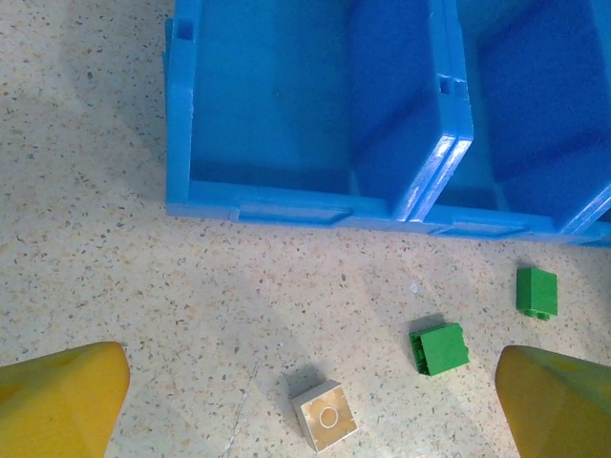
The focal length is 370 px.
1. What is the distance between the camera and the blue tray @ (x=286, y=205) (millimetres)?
about 225 millimetres
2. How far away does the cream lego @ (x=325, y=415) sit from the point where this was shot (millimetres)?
about 238 millimetres
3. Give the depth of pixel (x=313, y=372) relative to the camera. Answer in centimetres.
about 26.3 centimetres
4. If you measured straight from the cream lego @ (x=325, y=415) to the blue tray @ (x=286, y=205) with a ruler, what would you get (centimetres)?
about 13.7 centimetres
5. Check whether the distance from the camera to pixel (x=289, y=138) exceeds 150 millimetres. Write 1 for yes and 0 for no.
1
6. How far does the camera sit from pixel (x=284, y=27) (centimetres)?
about 31.7 centimetres
